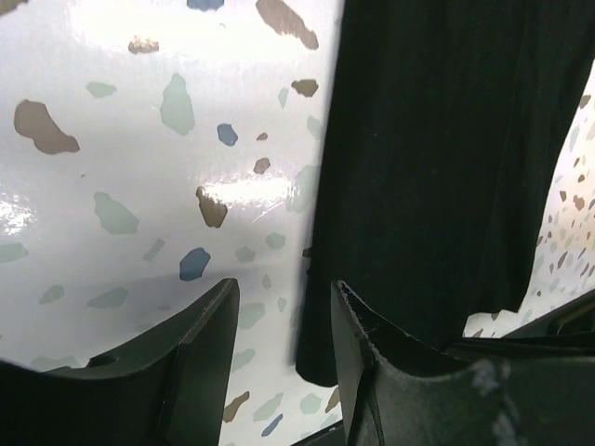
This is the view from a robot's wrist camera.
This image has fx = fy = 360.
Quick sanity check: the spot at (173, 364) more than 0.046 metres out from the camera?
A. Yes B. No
A. Yes
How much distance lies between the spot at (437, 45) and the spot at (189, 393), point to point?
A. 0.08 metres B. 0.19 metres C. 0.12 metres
B. 0.19 metres
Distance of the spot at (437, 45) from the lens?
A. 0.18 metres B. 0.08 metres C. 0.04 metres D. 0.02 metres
A. 0.18 metres
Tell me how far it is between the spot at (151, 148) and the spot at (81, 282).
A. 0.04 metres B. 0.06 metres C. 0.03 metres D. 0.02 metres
B. 0.06 metres
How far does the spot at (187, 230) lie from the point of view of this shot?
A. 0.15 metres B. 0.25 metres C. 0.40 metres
A. 0.15 metres
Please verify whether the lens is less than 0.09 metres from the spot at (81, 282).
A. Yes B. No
B. No
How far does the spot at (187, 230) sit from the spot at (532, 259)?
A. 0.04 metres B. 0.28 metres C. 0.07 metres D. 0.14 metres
B. 0.28 metres
